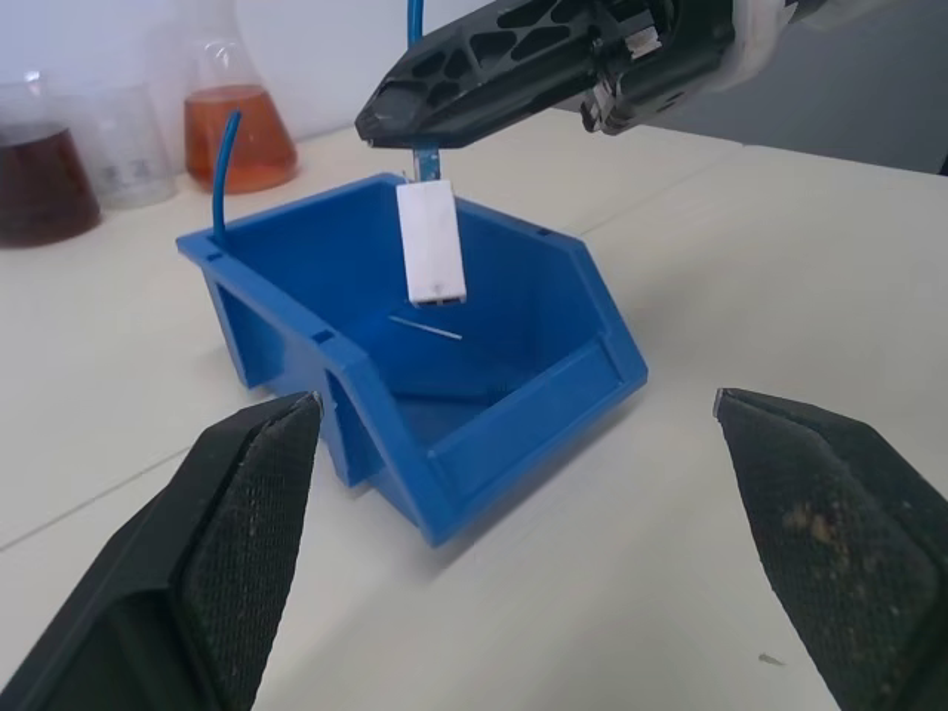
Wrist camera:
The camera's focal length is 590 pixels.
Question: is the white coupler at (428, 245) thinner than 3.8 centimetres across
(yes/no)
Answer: Yes.

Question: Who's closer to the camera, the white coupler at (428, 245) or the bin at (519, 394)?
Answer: The white coupler.

